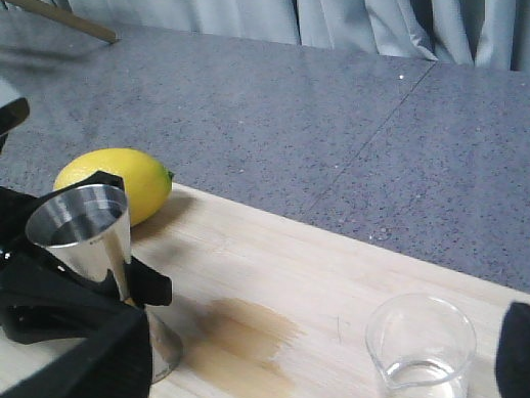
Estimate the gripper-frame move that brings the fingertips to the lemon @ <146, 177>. 0.138 m left / 0.044 m down / 0.271 m forward
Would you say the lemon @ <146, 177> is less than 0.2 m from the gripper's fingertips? no
